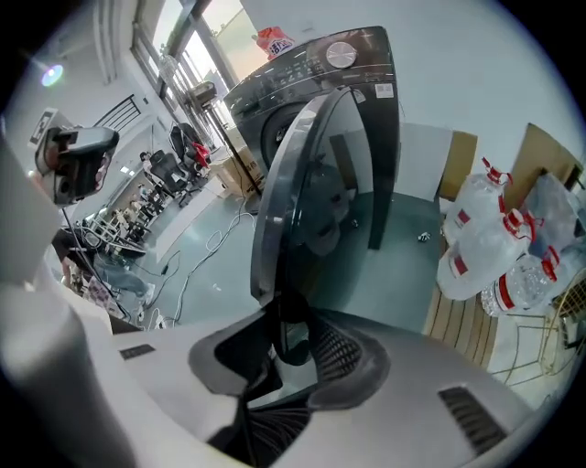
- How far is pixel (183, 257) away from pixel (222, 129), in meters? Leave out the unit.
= 1.353
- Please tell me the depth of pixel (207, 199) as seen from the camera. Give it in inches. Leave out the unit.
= 79.6
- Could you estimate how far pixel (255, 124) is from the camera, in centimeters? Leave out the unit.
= 42.2
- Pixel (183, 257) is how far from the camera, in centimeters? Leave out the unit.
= 132.4
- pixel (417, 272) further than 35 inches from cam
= no
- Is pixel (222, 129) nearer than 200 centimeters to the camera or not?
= yes
